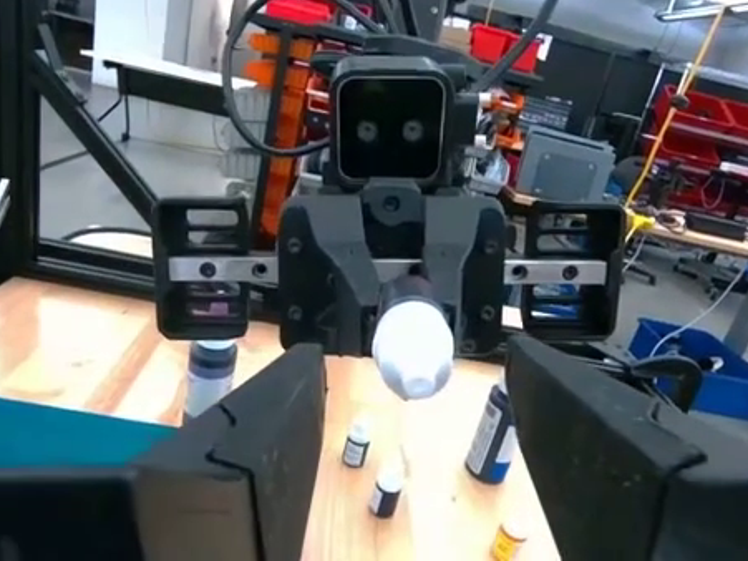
Query: If you set aside whichever of the white cap at (413, 346) and the small dark food coloring bottle at (390, 477) is farther from the camera, is the small dark food coloring bottle at (390, 477) what remains?
Result: no
Query: If the gripper moved sideways into the tiny bottle at (493, 443), which side of the gripper, right or left, would lead into the contact, as the camera sees it?
Result: right
